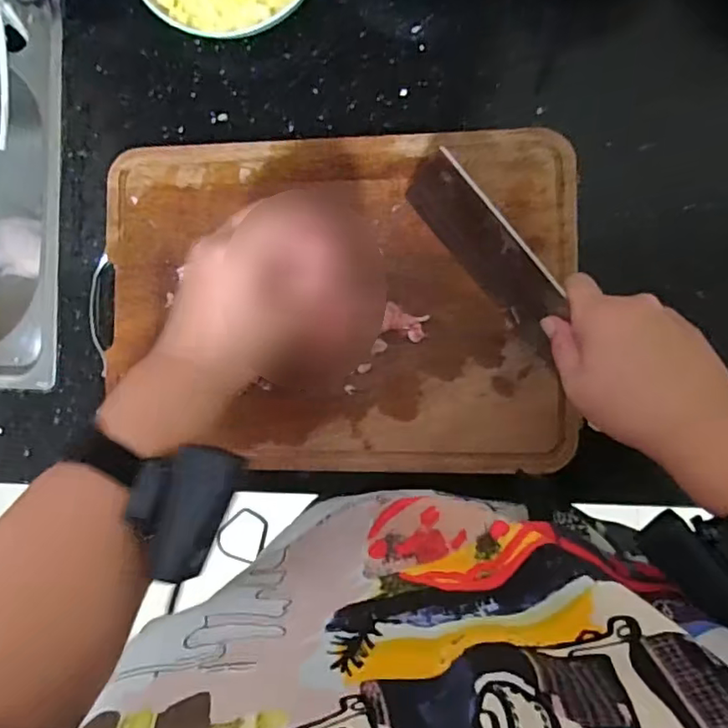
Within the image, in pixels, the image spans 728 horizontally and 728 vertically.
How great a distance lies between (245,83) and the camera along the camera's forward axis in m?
0.522

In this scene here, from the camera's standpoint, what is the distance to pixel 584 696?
20.4 cm

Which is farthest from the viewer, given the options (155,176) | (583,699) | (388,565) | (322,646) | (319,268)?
(155,176)

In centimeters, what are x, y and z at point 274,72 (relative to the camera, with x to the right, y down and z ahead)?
(-8.1, -26.5, 51.9)

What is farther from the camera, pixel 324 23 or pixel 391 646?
pixel 324 23

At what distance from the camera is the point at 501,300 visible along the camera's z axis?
18.20 inches

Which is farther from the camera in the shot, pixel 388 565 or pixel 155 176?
pixel 155 176

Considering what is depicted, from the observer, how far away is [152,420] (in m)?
0.313

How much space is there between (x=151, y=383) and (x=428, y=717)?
218mm

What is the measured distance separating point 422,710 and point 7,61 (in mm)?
671

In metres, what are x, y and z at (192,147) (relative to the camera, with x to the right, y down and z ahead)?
(-0.151, -0.191, 0.505)

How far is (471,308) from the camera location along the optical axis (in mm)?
467

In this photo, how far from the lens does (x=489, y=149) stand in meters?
0.475

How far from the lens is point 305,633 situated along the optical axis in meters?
0.262

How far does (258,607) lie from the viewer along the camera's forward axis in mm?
288

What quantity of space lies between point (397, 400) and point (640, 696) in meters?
0.296

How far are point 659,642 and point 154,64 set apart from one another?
58.4cm

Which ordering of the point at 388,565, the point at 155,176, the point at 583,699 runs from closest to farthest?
the point at 583,699 → the point at 388,565 → the point at 155,176

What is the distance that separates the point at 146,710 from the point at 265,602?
90 millimetres

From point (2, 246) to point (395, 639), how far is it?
67.6 centimetres

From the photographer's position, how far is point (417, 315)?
1.557 ft

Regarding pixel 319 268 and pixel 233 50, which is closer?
pixel 319 268

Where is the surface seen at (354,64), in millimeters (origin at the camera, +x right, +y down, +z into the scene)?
(-9, -268, 512)
